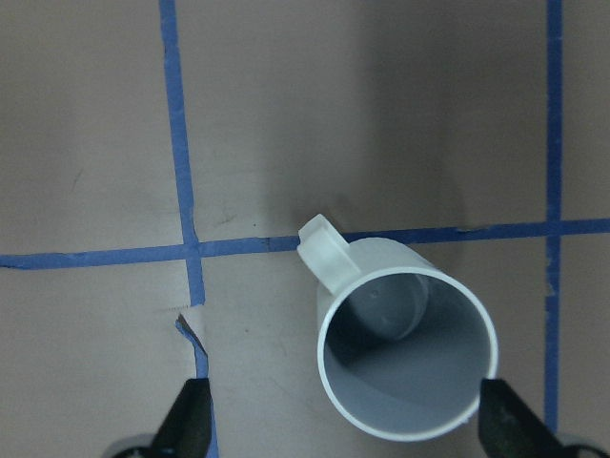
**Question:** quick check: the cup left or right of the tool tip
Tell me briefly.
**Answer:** Measured against the claw, the cup lies right.

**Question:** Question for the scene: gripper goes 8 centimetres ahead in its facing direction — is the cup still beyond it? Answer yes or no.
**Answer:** yes

